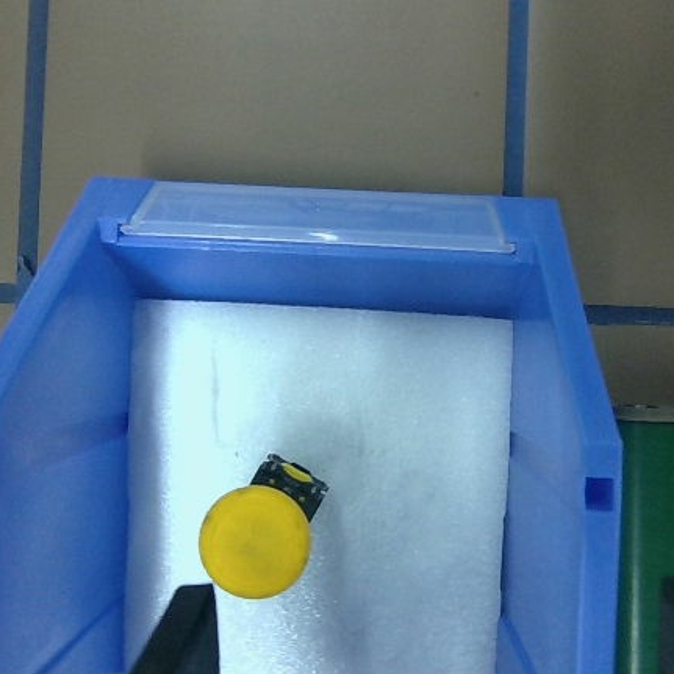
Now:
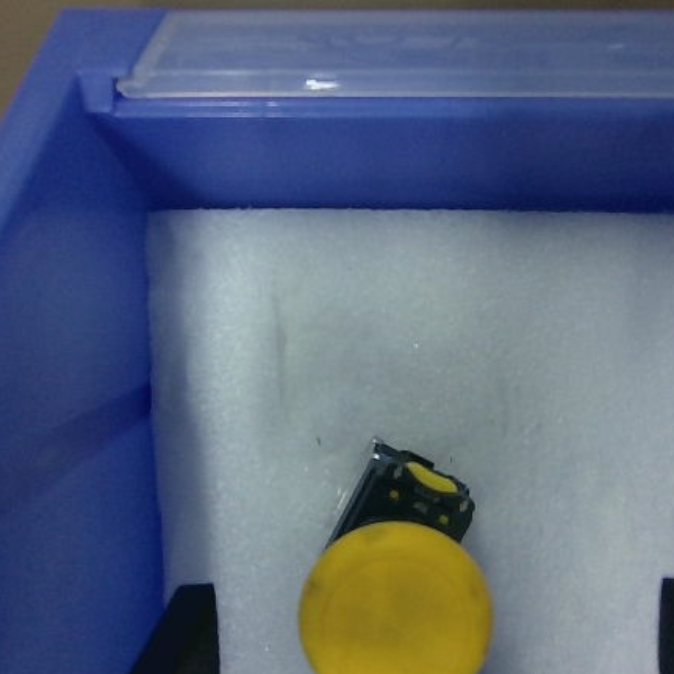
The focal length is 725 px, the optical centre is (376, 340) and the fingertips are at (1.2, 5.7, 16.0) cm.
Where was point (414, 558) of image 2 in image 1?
[265, 504]
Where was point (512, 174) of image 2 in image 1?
[362, 289]
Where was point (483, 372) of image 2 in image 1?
[347, 413]
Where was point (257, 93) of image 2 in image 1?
[204, 235]
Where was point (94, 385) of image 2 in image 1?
[94, 405]
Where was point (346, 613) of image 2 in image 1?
[224, 535]
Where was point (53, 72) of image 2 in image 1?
[83, 218]
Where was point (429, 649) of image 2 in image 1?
[271, 558]
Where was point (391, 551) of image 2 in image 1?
[253, 500]
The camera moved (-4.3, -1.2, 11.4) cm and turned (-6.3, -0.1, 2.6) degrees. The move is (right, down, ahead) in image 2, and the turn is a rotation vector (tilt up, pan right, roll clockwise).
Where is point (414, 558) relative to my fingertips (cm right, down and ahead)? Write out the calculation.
Same point in image 1: (265, 504)
Lens distortion: small
Without the rotation = (265, 504) rotated by (6.3, 0.1, -2.6) degrees = (274, 427)
Disparity in x = 274 − 414 = -140 px
Pixels from centre = 274 − 376 = -102 px
Depth = (focal length × move right − pixels from centre × move ahead) / disparity = (725 × (-4.3) − (-102) × 11.4) / (-140) = (-3117.5 − (-1162.8)) / (-140) = -1954.7 / (-140) = 14.0 cm
Right of the camera = (x − centre x) × depth / focal length = (414 − 376) × 14.0 / 725 = 0.7 cm
Down from the camera = (y − centre y) × depth / focal length = (558 − 340) × 14.0 / 725 = 4.2 cm
Offset = (right, down, depth) − fingertips = (0.7, 4.2, 14.0) − (1.2, 5.7, 16.0) = (-0.5, -1.5, -2.0) cm
Is that point where the fingertips would close? maybe
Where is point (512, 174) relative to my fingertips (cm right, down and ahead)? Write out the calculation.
Same point in image 1: (362, 289)
Lens distortion: small
Without the rotation = (362, 289) rotated by (6.3, 0.1, -2.6) degrees = (359, 209)
Disparity in x = 359 − 512 = -153 px
Pixels from centre = 359 − 376 = -17 px
Depth = (focal length × move right − pixels from centre × move ahead) / disparity = (725 × (-4.3) − (-17) × 11.4) / (-153) = (-3117.5 − (-193.8)) / (-153) = -2923.7 / (-153) = 19.1 cm
Right of the camera = (x − centre x) × depth / focal length = (512 − 376) × 19.1 / 725 = 3.6 cm
Down from the camera = (y − centre y) × depth / focal length = (174 − 340) × 19.1 / 725 = -4.4 cm
Offset = (right, down, depth) − fingertips = (3.6, -4.4, 19.1) − (1.2, 5.7, 16.0) = (2.4, -10.1, 3.1) cm
Is that point where the fingertips would close? no
